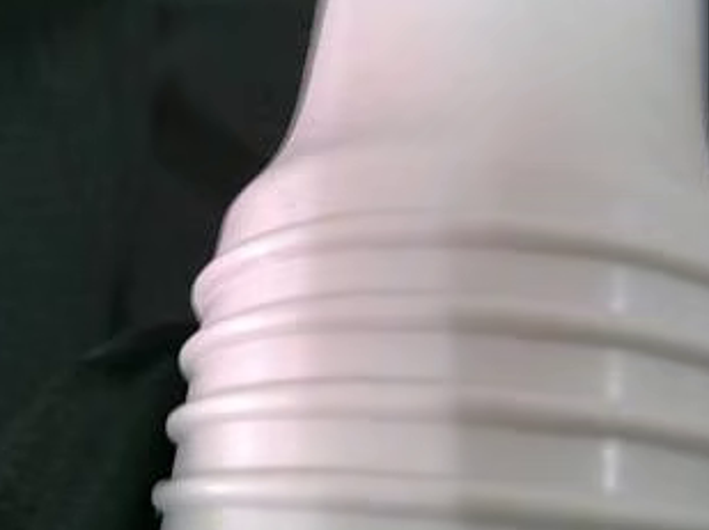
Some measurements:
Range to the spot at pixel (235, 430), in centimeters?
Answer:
6.6 centimeters
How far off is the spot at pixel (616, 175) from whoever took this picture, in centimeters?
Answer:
6.8 centimeters
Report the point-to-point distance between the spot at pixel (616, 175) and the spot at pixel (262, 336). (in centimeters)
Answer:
2.9 centimeters
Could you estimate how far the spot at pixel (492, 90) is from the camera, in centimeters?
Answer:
7.3 centimeters
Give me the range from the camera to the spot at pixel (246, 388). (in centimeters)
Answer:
6.7 centimeters
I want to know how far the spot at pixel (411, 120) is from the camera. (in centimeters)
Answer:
7.3 centimeters
